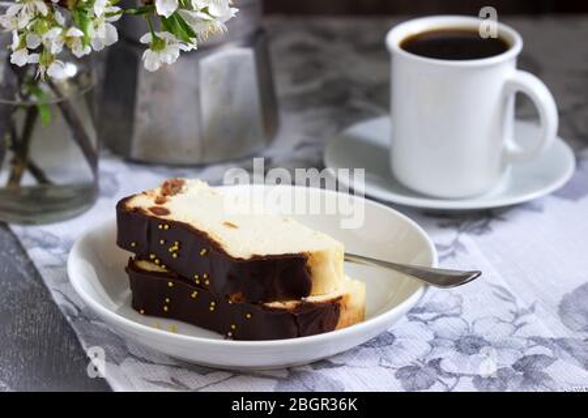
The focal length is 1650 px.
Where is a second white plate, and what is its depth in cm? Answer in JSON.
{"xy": [390, 190], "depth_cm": 96.3}
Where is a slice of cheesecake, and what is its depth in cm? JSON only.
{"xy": [242, 315], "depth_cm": 79.6}
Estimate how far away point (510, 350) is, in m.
0.816
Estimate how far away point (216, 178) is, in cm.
99.1
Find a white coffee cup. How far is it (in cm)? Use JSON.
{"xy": [460, 114], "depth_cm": 92.9}
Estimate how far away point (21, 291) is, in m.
0.875
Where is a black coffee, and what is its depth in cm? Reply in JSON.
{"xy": [454, 45], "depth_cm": 94.9}
